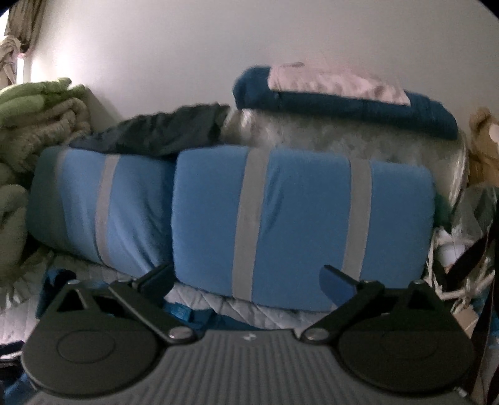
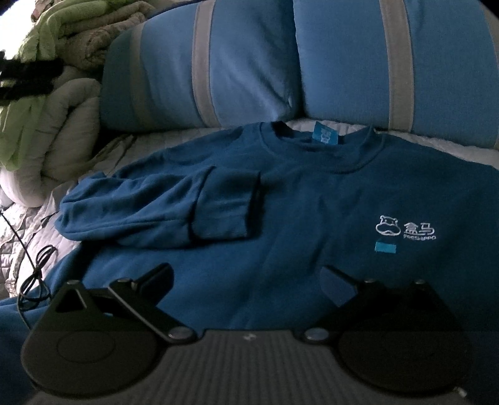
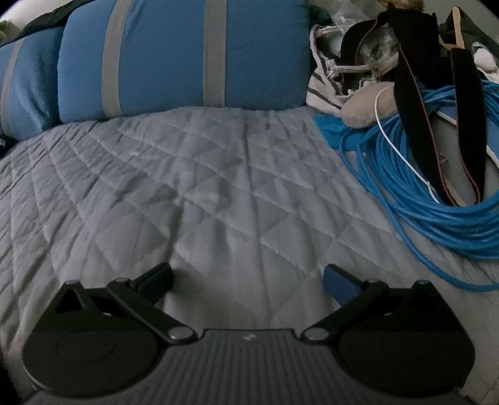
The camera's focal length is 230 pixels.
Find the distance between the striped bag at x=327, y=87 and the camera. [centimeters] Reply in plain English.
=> About 37.0 cm from the camera.
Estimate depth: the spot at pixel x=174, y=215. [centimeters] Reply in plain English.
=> It's 18.5 cm away.
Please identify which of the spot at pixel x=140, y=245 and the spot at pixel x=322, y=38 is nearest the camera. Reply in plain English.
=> It's the spot at pixel x=140, y=245.
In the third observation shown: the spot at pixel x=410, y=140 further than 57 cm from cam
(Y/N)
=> N
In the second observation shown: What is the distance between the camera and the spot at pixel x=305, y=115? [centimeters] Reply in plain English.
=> The camera is 41.3 cm from the spot at pixel x=305, y=115.
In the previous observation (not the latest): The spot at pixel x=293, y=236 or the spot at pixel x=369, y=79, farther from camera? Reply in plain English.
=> the spot at pixel x=369, y=79
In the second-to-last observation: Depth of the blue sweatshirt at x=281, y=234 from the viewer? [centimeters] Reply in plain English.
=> Somewhere near 21.4 cm.
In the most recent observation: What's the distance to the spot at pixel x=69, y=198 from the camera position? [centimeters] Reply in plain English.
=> 20.2 cm from the camera.
